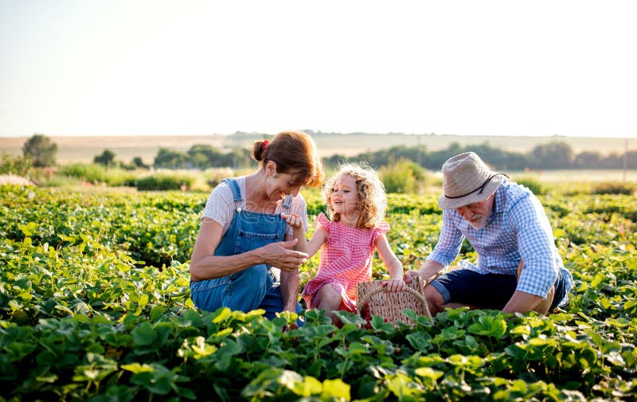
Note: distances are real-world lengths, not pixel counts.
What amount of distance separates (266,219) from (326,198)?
2.58 ft

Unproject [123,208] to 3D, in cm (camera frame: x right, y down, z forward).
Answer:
(-295, 11, 796)

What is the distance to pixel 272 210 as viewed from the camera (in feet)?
10.4

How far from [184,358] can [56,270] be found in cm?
207

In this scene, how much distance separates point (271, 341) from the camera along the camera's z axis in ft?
6.89

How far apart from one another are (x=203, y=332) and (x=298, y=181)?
3.31 ft

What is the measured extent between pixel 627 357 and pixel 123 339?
221 centimetres

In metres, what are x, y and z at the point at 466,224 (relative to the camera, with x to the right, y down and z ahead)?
(0.96, 0.15, 3.42)

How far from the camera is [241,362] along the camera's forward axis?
1.94 m

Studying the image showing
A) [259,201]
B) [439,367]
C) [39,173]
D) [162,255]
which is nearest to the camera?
[439,367]

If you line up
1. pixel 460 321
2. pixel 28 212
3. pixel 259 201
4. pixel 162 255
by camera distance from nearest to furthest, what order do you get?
pixel 460 321, pixel 259 201, pixel 162 255, pixel 28 212

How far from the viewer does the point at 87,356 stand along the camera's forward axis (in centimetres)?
189

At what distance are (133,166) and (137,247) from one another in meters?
18.6

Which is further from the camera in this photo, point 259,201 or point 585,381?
point 259,201

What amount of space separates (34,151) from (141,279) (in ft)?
77.4

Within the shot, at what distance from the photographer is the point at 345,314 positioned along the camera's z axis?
8.13ft

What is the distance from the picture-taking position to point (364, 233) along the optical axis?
3672 mm

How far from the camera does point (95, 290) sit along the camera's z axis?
3170 millimetres

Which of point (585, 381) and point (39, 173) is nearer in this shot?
point (585, 381)

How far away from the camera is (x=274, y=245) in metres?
2.77

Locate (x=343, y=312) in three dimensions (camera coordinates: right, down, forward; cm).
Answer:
(12, 53, 250)

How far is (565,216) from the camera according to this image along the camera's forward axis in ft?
30.1
